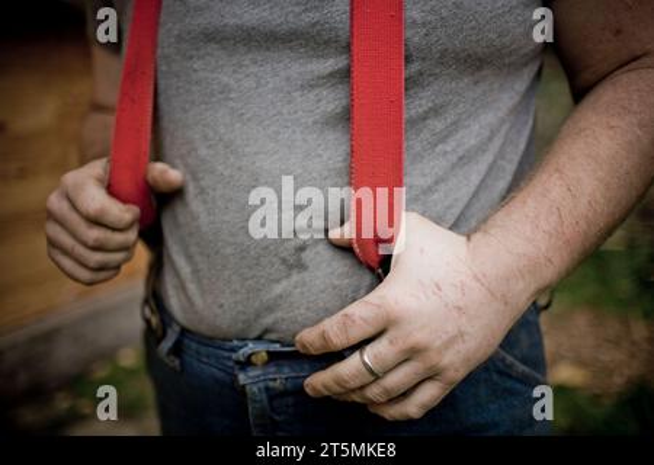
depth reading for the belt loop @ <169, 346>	907 mm
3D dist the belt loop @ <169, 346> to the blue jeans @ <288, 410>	161 mm
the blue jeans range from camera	840 mm
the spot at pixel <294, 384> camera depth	831 mm
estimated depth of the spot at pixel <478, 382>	849 mm
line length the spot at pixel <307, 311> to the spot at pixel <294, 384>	78 mm
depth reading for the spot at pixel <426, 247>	748 mm
